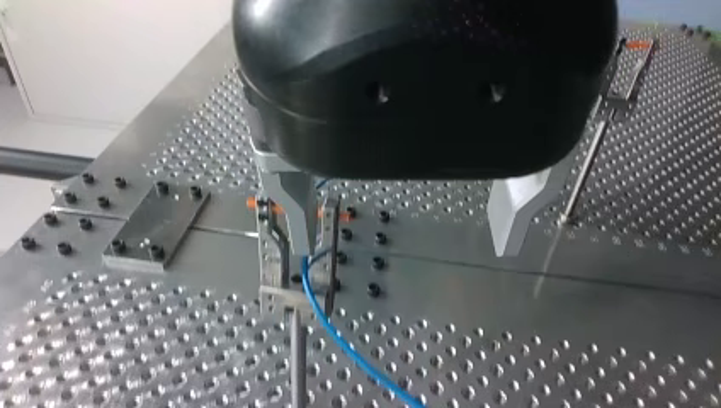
Q: What depth would a depth sensor at the camera report for the clip at (274, 262)? No need to be exact.
A: 219 millimetres
Q: Which is further into the scene, point (303, 383) or point (223, 130)?
A: Point (223, 130)
Q: Could you work out the distance between point (136, 179) and the clip at (274, 262)? No need to be exact.
A: 320 millimetres
